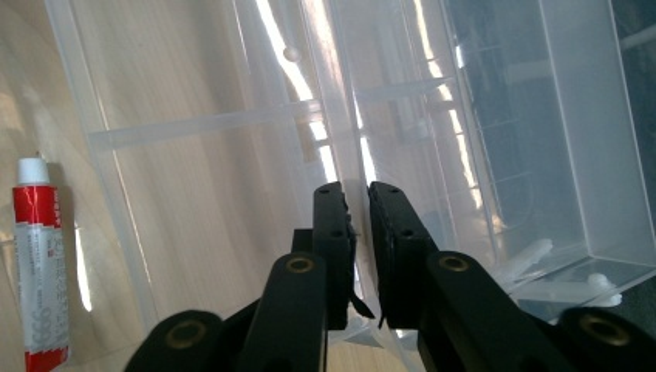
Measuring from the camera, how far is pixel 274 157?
0.278m

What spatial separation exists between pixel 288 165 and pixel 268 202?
0.035 metres

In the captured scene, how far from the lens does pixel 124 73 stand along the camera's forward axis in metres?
0.242

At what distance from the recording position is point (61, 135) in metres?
0.228

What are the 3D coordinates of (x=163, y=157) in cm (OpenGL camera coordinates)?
(-12.2, 2.1, -24.9)

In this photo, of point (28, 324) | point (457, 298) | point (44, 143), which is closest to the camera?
point (457, 298)

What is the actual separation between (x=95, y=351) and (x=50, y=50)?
208 millimetres

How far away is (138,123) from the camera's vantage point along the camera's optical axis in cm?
24.4

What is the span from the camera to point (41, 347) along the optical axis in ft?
0.676

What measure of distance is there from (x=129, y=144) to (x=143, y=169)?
2.0 cm

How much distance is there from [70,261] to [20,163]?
0.070m

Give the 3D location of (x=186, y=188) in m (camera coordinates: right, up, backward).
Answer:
(-0.107, -0.002, -0.254)

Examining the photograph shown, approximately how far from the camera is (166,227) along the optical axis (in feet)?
0.815

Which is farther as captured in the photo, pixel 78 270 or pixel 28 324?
pixel 78 270

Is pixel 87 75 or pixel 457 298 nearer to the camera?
pixel 457 298

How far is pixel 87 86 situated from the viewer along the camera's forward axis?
0.234 metres

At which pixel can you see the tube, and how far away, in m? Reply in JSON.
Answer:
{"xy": [39, 262], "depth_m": 0.205}

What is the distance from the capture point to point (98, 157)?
235mm
